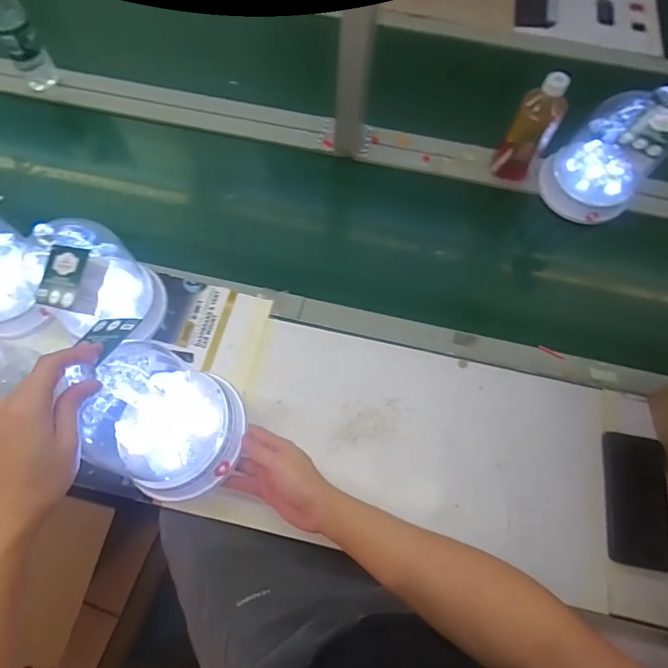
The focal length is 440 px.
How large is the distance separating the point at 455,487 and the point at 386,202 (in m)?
0.589

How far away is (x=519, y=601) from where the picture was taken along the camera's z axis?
13.92 inches

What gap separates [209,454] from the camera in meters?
0.486

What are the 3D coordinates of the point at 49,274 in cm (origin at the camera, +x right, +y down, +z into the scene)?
(-32.2, -6.7, 48.4)

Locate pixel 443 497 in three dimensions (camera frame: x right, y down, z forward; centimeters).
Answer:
(14.7, 22.0, 60.3)

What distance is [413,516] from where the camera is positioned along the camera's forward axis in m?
0.592

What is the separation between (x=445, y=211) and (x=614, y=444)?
1.661ft

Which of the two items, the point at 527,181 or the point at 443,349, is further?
the point at 527,181

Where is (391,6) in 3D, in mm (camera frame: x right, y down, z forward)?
(138, -793, 1058)

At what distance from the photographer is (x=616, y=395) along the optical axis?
0.672 metres

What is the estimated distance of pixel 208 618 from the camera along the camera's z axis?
20.61 inches

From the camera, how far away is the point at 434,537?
410 mm

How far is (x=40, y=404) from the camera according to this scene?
318 mm

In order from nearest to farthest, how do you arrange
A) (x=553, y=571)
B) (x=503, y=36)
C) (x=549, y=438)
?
(x=553, y=571), (x=549, y=438), (x=503, y=36)

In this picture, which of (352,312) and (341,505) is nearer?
(341,505)

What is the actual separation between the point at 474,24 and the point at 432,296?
648mm

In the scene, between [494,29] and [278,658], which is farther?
[494,29]

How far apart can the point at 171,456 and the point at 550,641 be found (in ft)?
1.333

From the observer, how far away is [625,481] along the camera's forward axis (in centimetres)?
61.9

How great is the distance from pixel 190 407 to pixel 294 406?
0.158 meters

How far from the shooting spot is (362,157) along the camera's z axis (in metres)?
0.828

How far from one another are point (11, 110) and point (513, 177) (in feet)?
3.625

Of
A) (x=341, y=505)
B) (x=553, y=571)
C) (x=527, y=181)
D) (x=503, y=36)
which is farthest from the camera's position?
(x=503, y=36)
